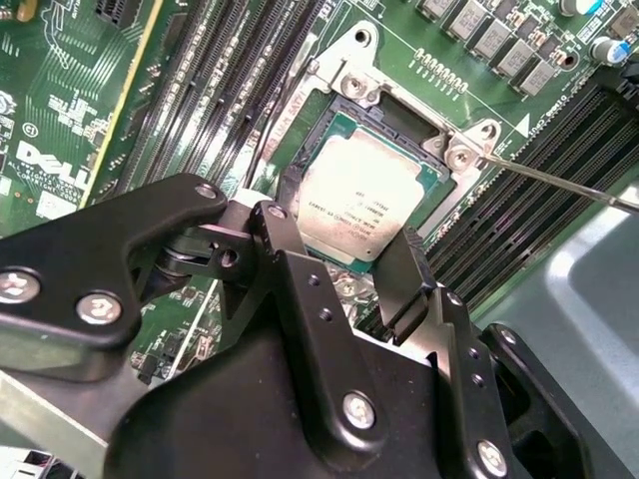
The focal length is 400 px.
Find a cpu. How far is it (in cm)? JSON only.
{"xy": [363, 200], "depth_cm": 14.6}
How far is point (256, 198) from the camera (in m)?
0.131
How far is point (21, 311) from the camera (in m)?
0.055
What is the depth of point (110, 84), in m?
0.132
